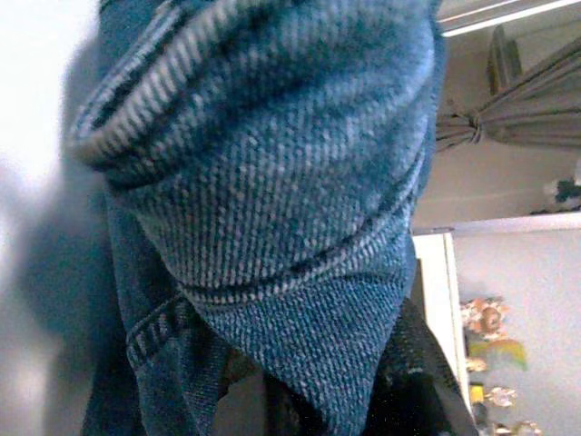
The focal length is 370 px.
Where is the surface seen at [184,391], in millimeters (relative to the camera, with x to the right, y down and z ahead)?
(-26, 43, 89)

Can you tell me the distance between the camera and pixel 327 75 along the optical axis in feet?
0.179

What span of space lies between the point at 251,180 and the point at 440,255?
3.178 feet

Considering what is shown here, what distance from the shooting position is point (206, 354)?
0.081m

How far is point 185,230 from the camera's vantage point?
0.192 feet

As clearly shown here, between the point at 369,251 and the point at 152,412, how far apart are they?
0.080m

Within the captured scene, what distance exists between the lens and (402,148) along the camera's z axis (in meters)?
0.061

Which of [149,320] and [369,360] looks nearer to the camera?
[369,360]

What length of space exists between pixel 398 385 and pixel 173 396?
0.213ft

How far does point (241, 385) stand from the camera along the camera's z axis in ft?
0.200

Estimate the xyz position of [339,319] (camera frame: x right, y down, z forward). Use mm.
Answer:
(8, 16, 56)

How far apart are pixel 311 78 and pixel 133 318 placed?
0.279 ft

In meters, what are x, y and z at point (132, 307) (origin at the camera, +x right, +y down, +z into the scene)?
(-0.045, 0.026, 0.104)

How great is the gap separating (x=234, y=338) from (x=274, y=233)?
1.9 centimetres

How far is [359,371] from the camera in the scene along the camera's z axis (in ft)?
0.184

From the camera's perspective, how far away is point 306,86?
5.4 cm

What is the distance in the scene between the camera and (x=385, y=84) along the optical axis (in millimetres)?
57

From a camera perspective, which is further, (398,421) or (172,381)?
(172,381)

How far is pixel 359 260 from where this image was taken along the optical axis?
0.058 m
